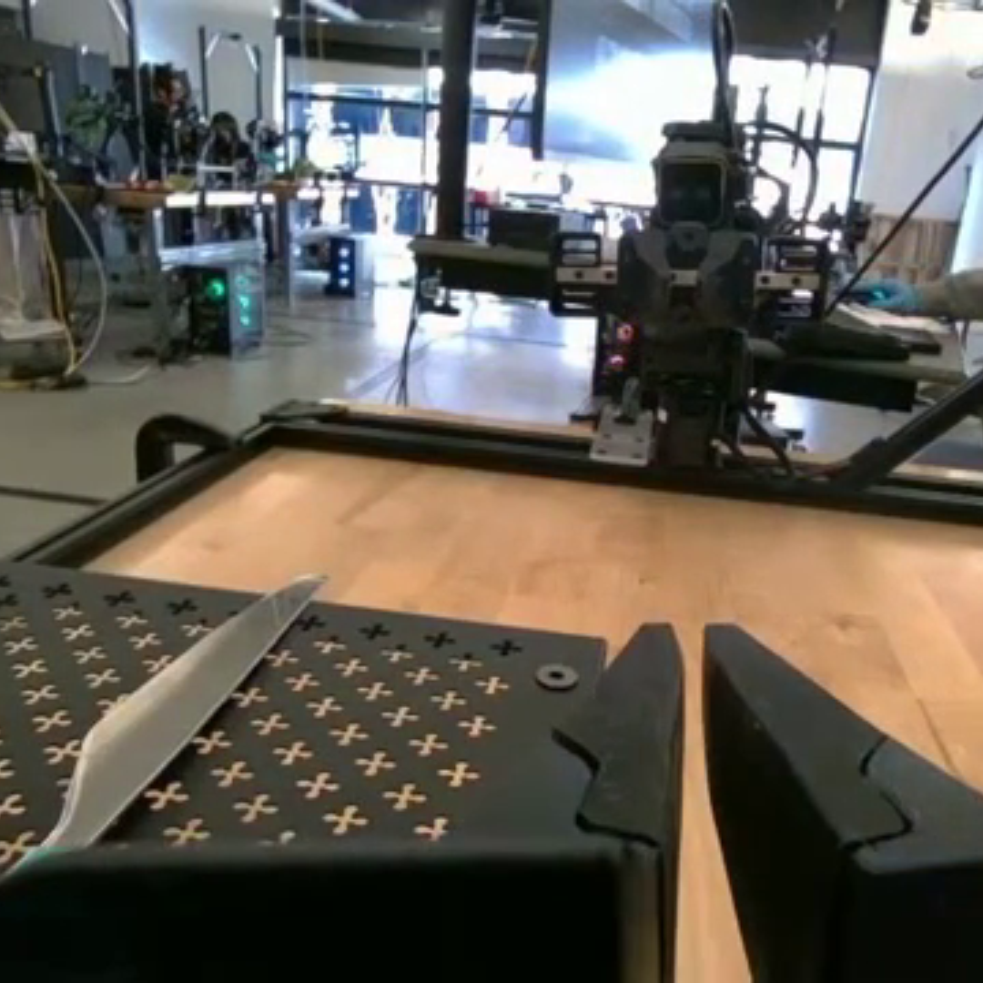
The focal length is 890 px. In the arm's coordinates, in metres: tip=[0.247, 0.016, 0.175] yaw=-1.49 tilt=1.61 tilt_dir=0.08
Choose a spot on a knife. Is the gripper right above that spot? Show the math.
Knife: at (148, 724)
Where the gripper would land: (644, 977)
Gap right in the image ≈ -0.090 m
Gap up in the image ≈ 0.043 m
Image right, in the arm's axes = (cos(yaw), sin(yaw)) = (cos(-1.49), sin(-1.49)) = (0.081, -0.997)
Image up, in the arm's axes = (-sin(yaw), cos(yaw)) = (0.997, 0.081)
Move = gap right × image right + gap up × image up = -0.090 × (0.081, -0.997) + 0.043 × (0.997, 0.081) = (0.036, 0.093) m
Target = tip + move = (0.247, 0.016) + (0.036, 0.093) = (0.283, 0.109) m
Length of the move = √(0.036² + 0.093²) = 0.100 m
Lined up (within 0.02 m)? 0.100 ≥ 0.02, so no
